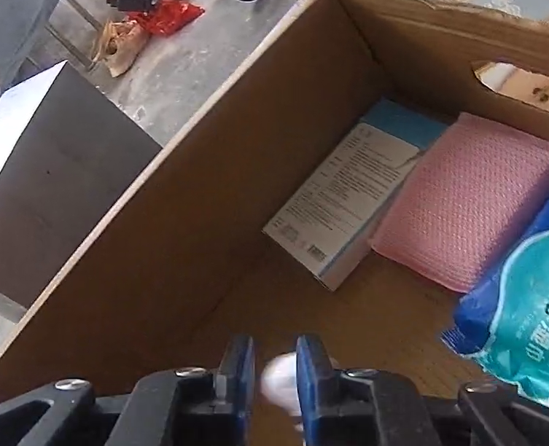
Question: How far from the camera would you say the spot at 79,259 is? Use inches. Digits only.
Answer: 14.1

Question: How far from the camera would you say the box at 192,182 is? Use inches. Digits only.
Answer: 15.6

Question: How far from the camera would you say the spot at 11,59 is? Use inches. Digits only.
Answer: 87.3

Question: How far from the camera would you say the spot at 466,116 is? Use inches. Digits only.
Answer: 14.9

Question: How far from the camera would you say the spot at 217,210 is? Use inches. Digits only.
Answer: 16.3

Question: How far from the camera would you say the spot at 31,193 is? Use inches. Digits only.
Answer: 48.9

